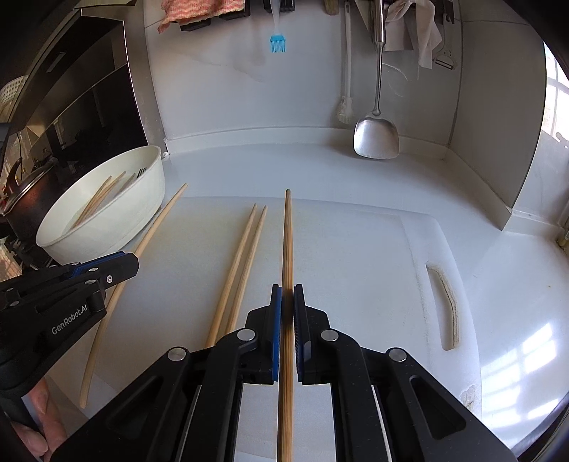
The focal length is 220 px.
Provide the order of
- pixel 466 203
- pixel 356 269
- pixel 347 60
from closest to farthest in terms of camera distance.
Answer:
1. pixel 356 269
2. pixel 466 203
3. pixel 347 60

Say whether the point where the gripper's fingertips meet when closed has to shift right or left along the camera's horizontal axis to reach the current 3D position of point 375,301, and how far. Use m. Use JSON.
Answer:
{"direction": "right", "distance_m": 0.076}

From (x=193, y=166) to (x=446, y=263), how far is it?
0.475 metres

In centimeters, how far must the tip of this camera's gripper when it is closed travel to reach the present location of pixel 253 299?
6.1

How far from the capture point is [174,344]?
0.151m

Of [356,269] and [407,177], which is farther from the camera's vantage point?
[407,177]

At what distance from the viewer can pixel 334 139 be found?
0.451 metres

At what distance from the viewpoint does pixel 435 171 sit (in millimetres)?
374

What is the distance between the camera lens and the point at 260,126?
0.463 m

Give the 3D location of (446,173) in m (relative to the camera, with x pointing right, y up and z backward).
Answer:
(0.355, 0.151, -0.371)

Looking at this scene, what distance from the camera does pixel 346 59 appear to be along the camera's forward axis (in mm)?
322

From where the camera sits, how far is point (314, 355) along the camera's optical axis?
68 millimetres

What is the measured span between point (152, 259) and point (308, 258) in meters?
0.178

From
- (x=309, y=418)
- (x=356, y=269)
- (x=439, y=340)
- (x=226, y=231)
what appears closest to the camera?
(x=309, y=418)

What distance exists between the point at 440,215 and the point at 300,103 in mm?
363

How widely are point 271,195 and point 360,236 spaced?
0.142m

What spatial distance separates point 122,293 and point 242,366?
20.9 cm

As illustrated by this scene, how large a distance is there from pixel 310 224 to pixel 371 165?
0.743 ft

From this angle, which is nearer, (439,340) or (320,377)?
(320,377)

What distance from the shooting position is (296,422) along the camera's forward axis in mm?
109

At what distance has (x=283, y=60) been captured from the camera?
1.131 feet

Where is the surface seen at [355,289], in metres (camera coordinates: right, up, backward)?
(0.062, -0.042, -0.184)

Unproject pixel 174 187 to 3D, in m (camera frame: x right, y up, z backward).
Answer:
(-0.205, 0.099, -0.355)

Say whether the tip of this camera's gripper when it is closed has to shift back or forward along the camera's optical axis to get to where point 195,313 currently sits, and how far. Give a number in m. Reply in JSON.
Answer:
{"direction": "forward", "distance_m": 0.044}

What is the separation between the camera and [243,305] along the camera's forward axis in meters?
0.178

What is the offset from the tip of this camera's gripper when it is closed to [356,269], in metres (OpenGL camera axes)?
(0.066, 0.011, -0.070)

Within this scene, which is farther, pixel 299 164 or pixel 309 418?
pixel 299 164
